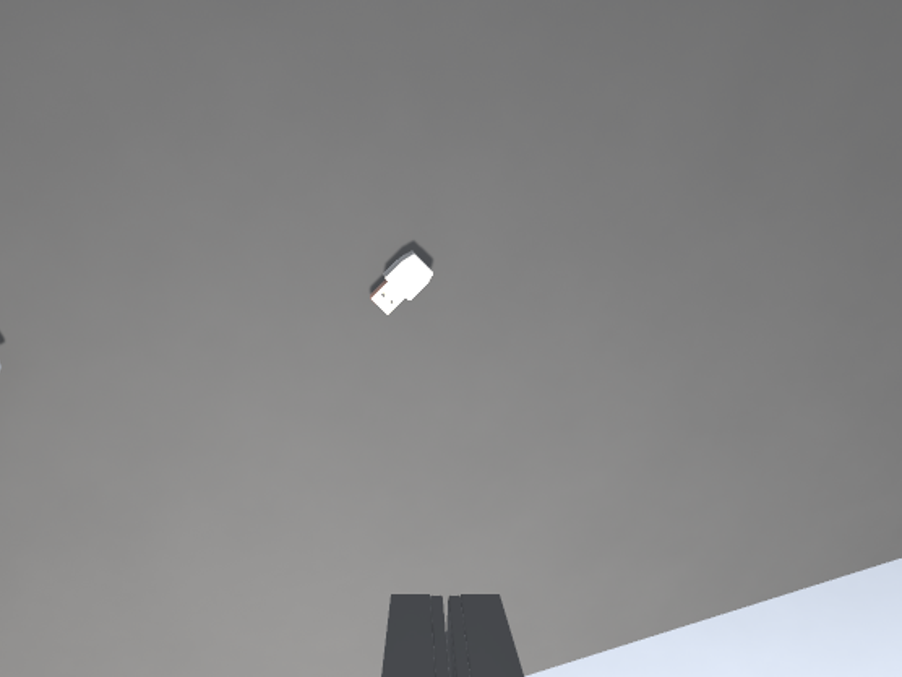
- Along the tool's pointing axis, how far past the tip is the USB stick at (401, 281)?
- Approximately 0.188 metres.
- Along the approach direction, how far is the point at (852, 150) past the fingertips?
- Close to 0.228 metres.
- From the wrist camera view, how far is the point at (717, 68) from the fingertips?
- 0.273 metres from the fingertips.
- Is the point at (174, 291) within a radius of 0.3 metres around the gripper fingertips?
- yes
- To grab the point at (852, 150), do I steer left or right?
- My answer: right.
